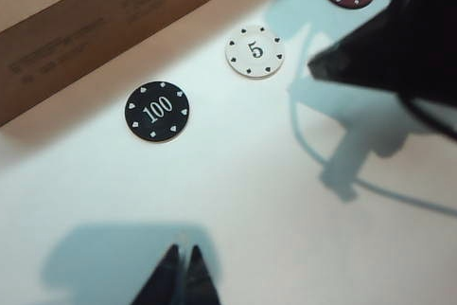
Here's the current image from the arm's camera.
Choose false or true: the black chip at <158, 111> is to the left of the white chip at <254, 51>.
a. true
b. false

a.

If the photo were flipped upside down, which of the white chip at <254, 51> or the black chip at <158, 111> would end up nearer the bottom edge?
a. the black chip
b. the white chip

b.

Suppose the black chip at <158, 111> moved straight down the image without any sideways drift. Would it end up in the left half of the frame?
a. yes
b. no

a.

